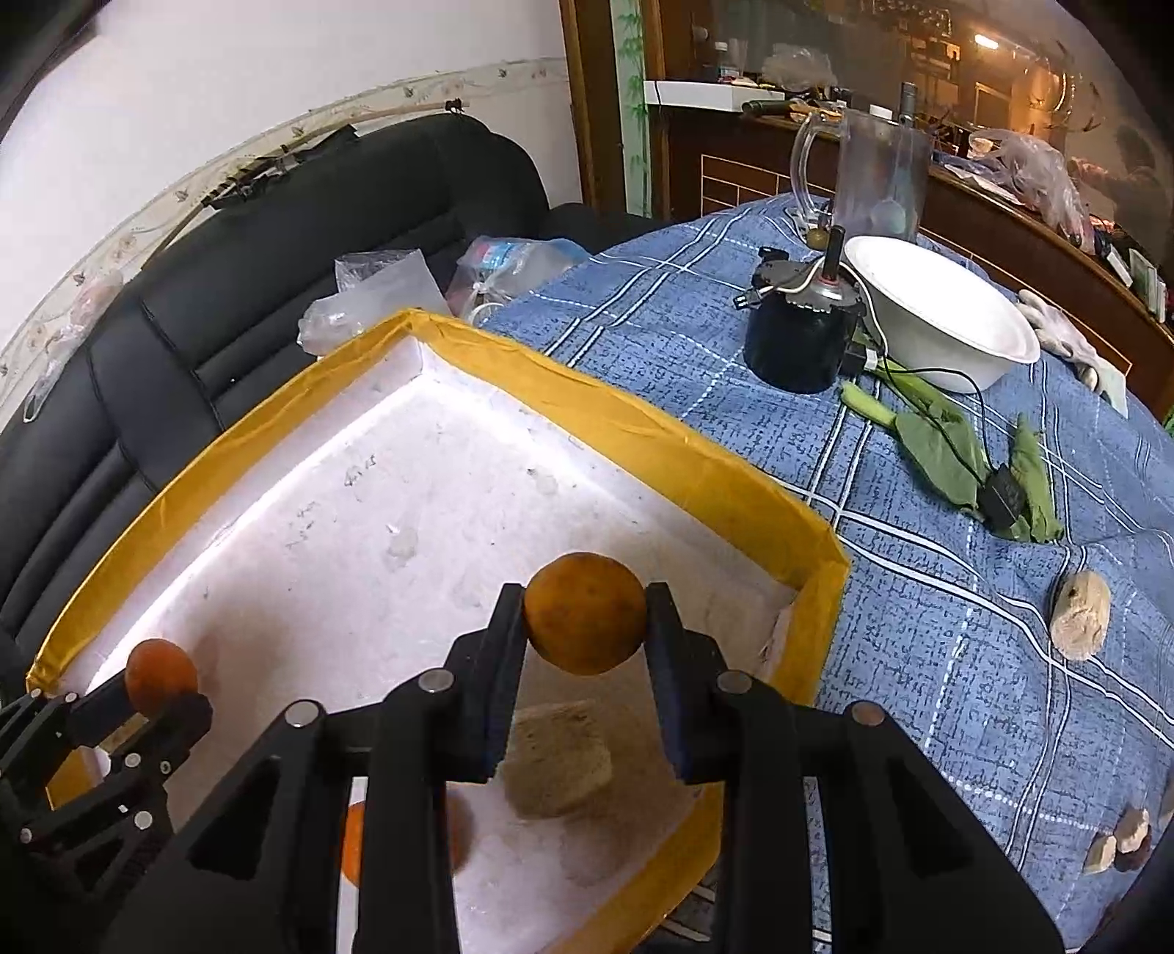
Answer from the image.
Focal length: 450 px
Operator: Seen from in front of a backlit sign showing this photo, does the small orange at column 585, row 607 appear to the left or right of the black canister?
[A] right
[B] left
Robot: B
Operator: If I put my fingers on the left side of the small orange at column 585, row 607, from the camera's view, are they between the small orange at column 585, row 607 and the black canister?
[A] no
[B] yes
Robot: A
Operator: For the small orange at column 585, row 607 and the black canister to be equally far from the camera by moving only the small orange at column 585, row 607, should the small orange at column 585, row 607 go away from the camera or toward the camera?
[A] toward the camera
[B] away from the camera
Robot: B
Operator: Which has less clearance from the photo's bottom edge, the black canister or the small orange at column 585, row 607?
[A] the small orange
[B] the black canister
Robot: A
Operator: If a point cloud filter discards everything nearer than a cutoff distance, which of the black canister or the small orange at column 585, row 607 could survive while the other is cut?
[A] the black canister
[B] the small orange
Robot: A
